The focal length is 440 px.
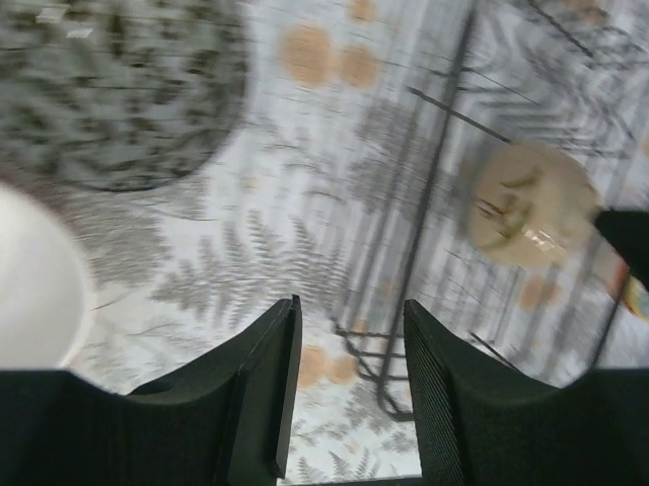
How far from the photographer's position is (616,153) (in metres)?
0.504

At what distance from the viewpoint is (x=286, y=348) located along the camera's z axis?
0.379 feet

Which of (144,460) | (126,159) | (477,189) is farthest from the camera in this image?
(477,189)

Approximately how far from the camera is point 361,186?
1.130 feet

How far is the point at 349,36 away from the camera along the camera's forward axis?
0.308m

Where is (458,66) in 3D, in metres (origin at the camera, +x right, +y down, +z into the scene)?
(0.113, -0.149, 0.360)

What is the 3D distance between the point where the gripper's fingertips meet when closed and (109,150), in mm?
152

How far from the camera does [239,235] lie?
30.8 cm

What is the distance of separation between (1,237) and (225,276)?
4.97 inches

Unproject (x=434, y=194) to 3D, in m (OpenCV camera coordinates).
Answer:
(0.098, -0.043, 0.383)

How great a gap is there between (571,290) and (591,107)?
0.732 feet

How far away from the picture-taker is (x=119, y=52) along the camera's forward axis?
22.8 centimetres

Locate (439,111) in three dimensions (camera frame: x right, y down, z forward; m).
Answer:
(0.097, -0.111, 0.362)

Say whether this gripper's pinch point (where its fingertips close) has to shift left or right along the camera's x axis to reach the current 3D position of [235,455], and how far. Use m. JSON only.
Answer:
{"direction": "left", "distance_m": 0.023}

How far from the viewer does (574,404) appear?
36mm

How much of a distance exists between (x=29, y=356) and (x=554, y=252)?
0.378 meters

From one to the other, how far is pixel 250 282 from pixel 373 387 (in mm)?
170

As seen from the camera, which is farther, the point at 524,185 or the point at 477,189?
the point at 477,189

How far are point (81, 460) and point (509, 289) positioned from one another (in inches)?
19.22

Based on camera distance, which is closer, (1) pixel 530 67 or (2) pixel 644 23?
(1) pixel 530 67

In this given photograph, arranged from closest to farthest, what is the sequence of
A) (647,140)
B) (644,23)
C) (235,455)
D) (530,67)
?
1. (235,455)
2. (530,67)
3. (644,23)
4. (647,140)

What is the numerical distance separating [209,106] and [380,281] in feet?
0.698

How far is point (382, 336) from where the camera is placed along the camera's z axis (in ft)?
1.303

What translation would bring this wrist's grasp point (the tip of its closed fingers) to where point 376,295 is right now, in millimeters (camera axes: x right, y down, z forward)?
(38, 26, 232)

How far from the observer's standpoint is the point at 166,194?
0.279 meters

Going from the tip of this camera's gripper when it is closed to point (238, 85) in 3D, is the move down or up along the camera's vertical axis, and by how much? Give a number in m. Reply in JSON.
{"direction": "up", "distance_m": 0.095}

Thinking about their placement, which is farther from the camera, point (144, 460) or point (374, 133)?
point (374, 133)
